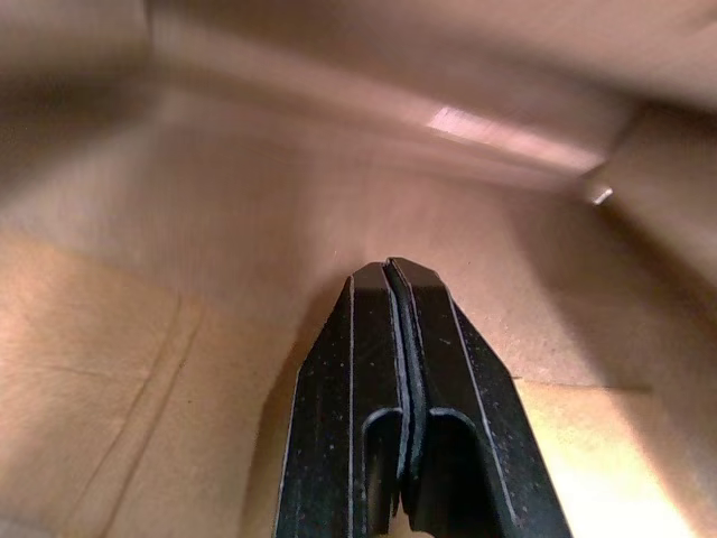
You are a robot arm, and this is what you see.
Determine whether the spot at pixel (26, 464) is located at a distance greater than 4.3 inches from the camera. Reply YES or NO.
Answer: NO
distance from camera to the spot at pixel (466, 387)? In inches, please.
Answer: 2.4 inches
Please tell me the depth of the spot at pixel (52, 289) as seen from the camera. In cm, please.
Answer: 8.6 centimetres
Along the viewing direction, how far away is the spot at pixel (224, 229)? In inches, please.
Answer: 4.2 inches
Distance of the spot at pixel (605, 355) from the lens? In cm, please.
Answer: 10.6 centimetres
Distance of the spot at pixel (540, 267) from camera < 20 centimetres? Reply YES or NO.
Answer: YES
